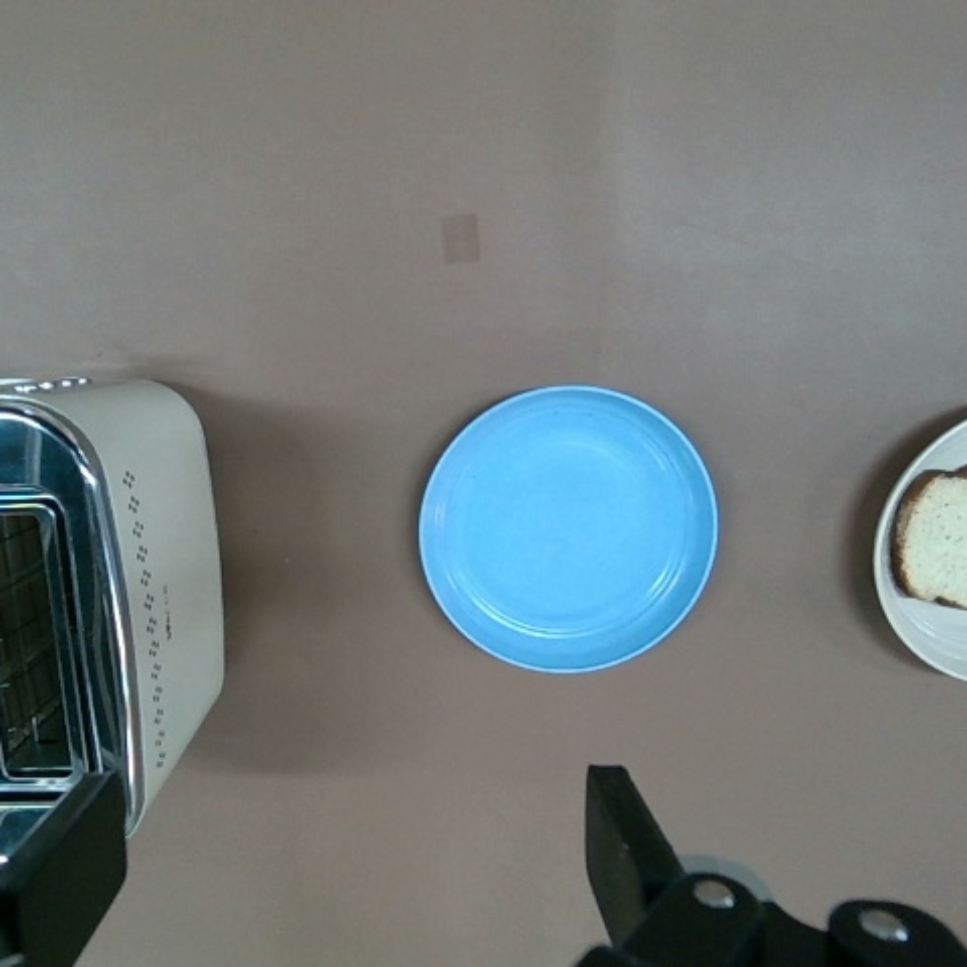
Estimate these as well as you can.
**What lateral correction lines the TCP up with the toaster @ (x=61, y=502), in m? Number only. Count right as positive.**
-0.154

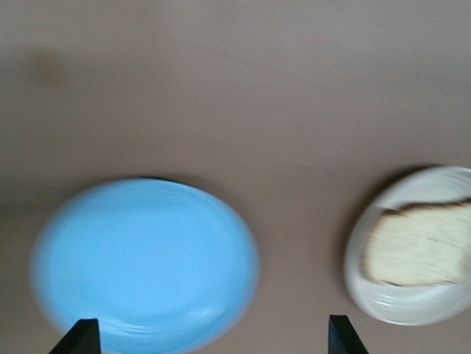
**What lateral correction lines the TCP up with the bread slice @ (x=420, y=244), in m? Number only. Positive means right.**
0.210

